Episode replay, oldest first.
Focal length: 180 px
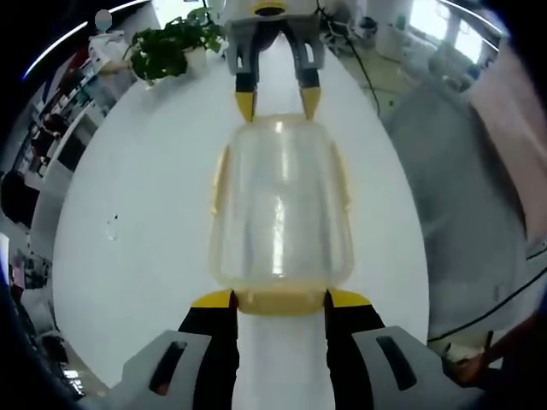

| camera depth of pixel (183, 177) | 296 mm |
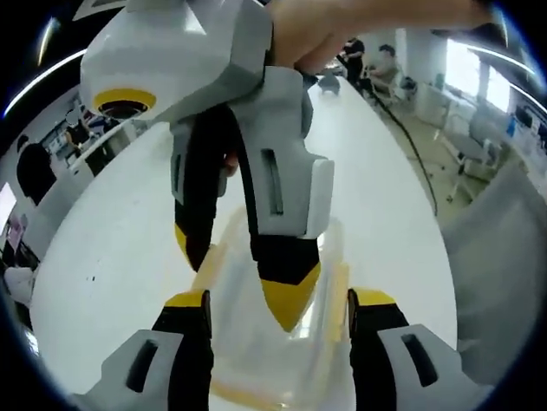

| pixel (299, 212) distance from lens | 68 mm |
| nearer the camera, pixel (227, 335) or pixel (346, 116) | pixel (227, 335) |
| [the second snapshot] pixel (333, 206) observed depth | 263 mm |
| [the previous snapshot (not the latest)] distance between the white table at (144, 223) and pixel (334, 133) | 387 mm |
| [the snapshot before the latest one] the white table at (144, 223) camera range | 264 mm |
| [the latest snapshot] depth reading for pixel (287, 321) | 89 mm |
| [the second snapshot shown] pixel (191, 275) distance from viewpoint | 211 mm |
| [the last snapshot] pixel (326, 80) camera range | 748 mm |
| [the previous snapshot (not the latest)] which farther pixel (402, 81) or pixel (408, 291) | pixel (402, 81) |
